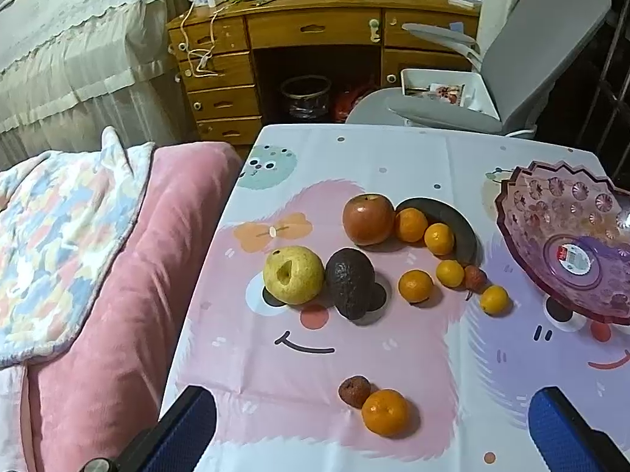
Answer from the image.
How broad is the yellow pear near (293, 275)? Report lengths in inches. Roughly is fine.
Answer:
3
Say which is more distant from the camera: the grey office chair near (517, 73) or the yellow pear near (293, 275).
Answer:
grey office chair
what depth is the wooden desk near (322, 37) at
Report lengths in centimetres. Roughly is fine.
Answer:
111
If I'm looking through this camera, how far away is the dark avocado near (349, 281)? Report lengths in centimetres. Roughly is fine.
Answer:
41
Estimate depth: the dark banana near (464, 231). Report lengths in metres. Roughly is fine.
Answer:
0.48
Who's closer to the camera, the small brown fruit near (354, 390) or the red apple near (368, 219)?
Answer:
small brown fruit
